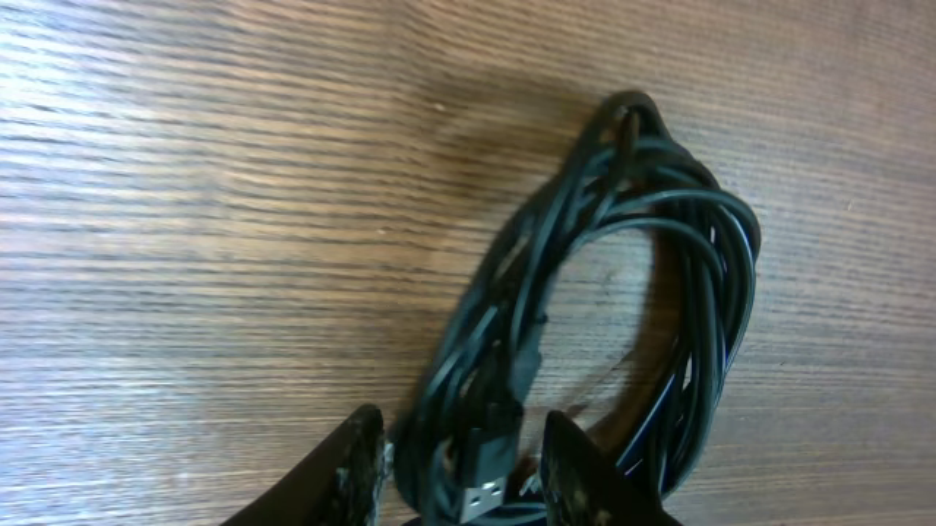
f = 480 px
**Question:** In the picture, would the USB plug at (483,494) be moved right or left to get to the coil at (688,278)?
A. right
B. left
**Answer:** A.

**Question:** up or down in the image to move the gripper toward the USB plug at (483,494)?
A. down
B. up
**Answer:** A.

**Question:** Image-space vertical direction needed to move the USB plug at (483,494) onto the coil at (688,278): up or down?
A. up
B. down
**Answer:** A.

